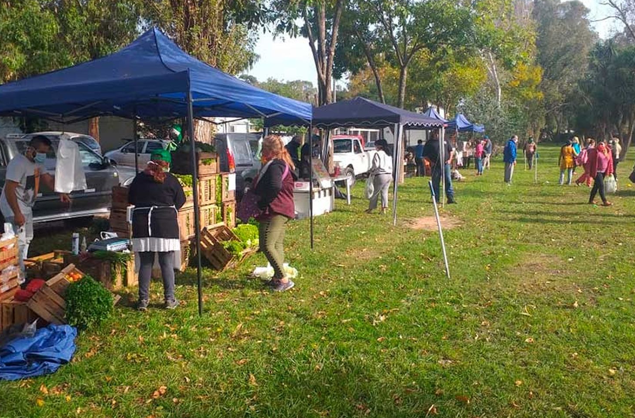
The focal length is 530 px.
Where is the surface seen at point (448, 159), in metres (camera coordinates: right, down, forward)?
(3.56, -1.34, 14.39)

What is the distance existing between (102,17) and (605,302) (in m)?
15.6

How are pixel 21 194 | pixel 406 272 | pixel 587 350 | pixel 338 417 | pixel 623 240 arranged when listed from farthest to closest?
pixel 623 240
pixel 406 272
pixel 21 194
pixel 587 350
pixel 338 417

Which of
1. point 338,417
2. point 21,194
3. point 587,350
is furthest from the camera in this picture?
point 21,194

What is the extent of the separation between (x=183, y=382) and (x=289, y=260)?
11.9 feet

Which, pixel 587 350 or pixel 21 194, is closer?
pixel 587 350

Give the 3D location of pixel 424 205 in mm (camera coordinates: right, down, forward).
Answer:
(2650, -96, 13127)

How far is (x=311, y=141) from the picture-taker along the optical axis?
860cm

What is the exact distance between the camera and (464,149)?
96.1 feet

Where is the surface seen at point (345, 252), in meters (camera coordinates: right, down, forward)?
(0.42, 0.66, 8.01)

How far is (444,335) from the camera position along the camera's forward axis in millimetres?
4834

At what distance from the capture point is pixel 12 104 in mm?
5308

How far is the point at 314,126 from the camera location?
12974 mm

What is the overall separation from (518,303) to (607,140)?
3574cm

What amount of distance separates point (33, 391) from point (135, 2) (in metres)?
11.5

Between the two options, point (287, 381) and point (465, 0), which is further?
point (465, 0)

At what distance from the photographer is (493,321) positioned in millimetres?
5195

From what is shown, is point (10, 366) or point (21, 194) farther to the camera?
point (21, 194)

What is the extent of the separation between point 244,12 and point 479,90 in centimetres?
2898

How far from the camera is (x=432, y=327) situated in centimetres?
501

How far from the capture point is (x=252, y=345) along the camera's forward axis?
4.60m

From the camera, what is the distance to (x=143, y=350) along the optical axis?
445cm

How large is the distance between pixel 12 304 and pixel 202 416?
2.28m
